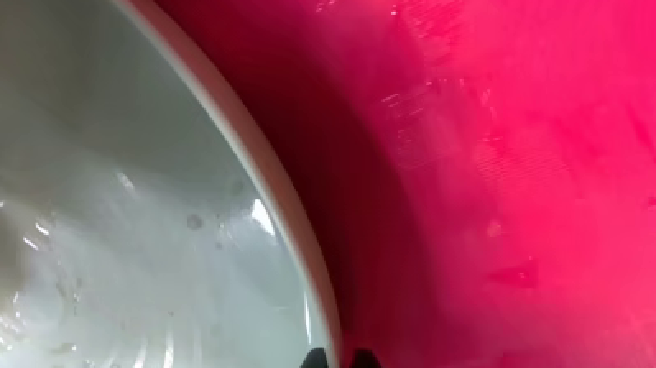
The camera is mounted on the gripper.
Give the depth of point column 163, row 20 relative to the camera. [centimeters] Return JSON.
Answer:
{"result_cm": 8.8}
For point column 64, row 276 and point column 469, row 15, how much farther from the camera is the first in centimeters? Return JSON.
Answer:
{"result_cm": 4.1}
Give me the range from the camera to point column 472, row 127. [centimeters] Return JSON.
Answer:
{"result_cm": 8.0}
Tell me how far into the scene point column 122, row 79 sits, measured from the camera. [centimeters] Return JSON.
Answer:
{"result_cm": 9.1}
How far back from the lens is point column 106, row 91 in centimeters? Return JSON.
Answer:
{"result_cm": 9.3}
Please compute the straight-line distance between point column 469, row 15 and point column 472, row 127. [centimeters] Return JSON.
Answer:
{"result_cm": 1.6}
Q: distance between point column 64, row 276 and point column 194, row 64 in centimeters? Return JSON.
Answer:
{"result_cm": 5.9}
